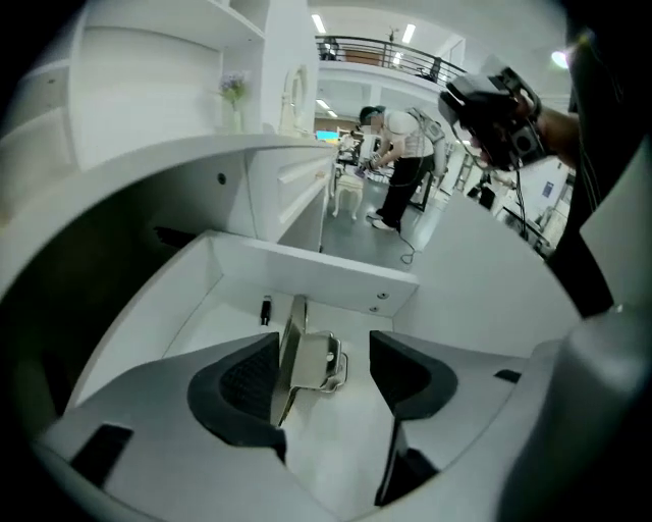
Prompt: The surface at (239, 139) and the surface at (209, 230): how much farther off is the second one? Reply in plain English.
Response: It's 0.089 m deeper.

Prompt: camera to the surface at (430, 372) distance pls
Reply in plain English.
Response: About 0.043 m.

Prompt: What's the 3D distance the surface at (369, 242) to the surface at (430, 372)? Reply in plain English.
Response: ~1.532 m

Prompt: 0.07 m — is the surface at (262, 325) closer than that to the camera?
Response: nope

Prompt: Does the camera see the surface at (381, 297) from a shorter distance than the surface at (369, 242)?
Response: yep

Prompt: From this vantage point, how far off is the surface at (262, 178)? Reply in plain English.
Response: Depth: 0.171 m.

